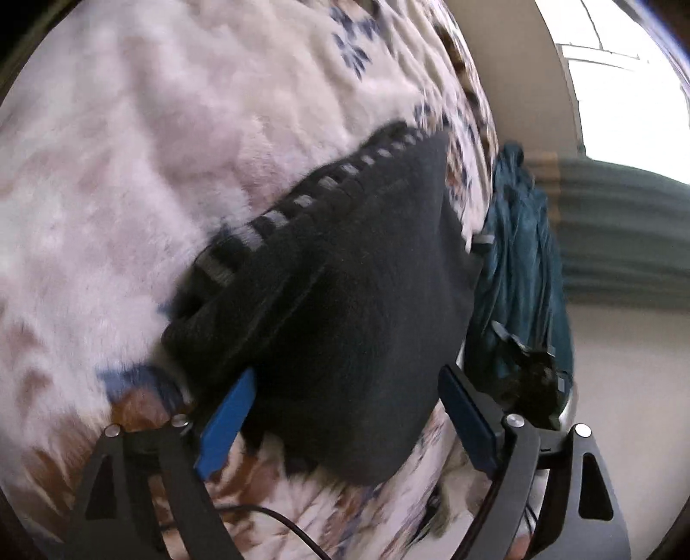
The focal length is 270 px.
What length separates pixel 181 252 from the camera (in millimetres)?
91

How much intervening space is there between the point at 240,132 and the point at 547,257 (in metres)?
0.731

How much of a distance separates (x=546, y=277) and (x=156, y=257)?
2.382ft

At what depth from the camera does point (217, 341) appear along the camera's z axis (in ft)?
0.293

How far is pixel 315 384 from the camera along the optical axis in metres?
0.118

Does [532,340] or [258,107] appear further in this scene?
[532,340]

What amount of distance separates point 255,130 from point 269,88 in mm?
30

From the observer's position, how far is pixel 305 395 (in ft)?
0.389

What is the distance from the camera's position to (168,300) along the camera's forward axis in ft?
0.290

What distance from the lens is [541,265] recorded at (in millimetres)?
528

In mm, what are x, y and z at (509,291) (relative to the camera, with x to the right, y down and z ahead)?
(339, 1, 468)

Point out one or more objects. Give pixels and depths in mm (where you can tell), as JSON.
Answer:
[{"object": "black cable", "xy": [284, 521]}, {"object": "small black garment", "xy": [345, 301]}, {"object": "dark teal garment", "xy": [522, 267], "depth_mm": 494}]

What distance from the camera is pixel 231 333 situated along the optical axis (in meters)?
0.091

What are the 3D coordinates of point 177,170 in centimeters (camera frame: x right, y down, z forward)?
(-6.8, -4.9, 8.2)

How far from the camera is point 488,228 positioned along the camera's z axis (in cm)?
50.7

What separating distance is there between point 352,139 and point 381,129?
0.045 m

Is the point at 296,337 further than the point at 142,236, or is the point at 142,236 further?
the point at 296,337

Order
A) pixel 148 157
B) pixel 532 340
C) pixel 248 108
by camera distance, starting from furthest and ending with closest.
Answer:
pixel 532 340, pixel 248 108, pixel 148 157
